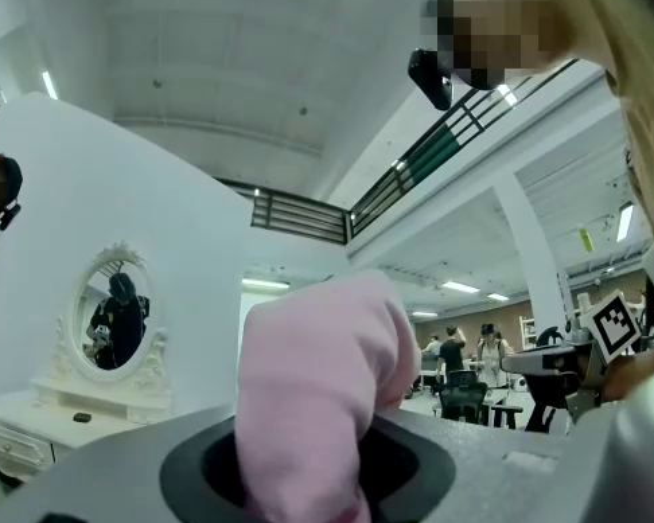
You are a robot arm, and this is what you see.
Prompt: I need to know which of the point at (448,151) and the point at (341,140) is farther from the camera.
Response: the point at (341,140)

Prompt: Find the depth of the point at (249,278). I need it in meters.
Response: 3.36 m

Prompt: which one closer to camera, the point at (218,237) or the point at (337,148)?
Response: the point at (218,237)

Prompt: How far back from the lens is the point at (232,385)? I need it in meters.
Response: 0.88 m

